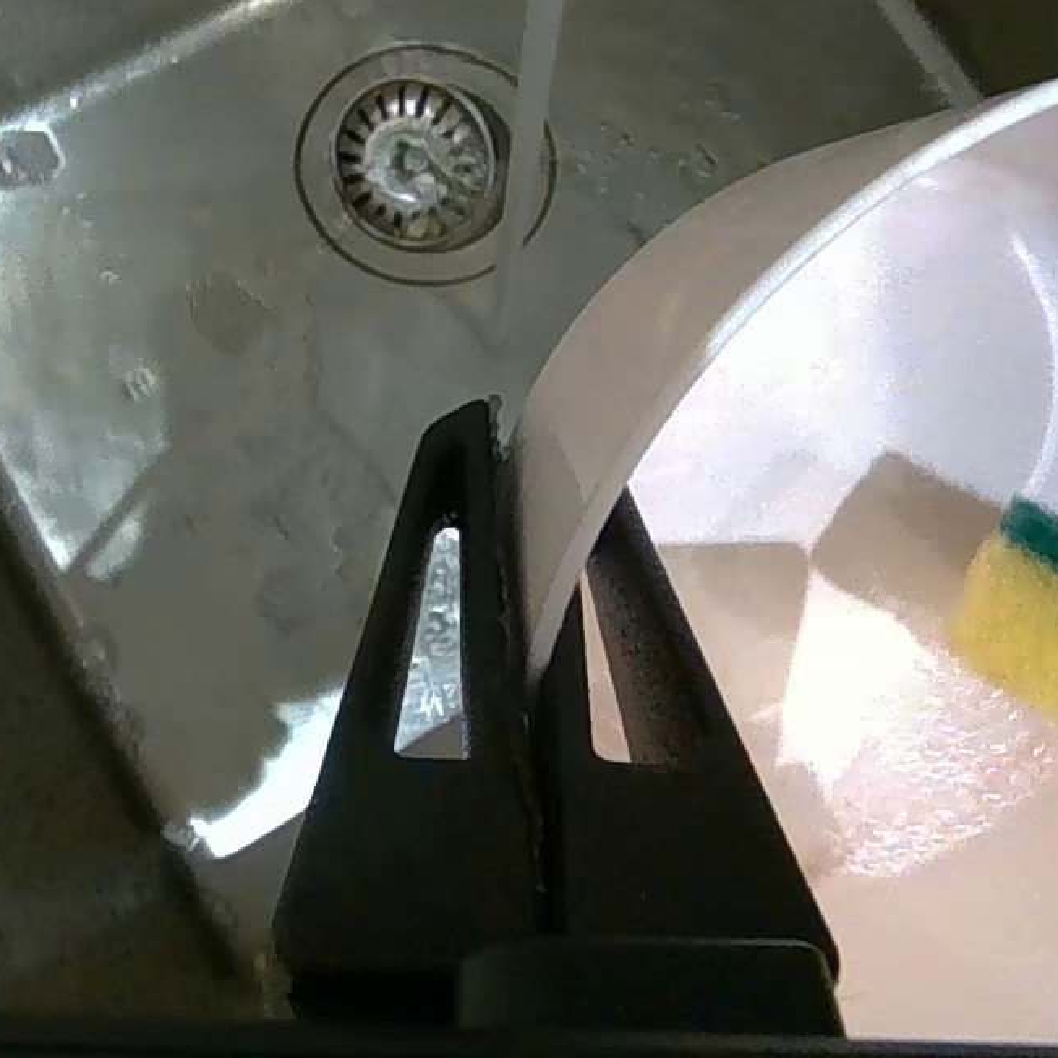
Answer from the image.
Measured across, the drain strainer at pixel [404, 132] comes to 9.6 cm.
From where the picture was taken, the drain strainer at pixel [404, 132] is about 48.6 cm away.
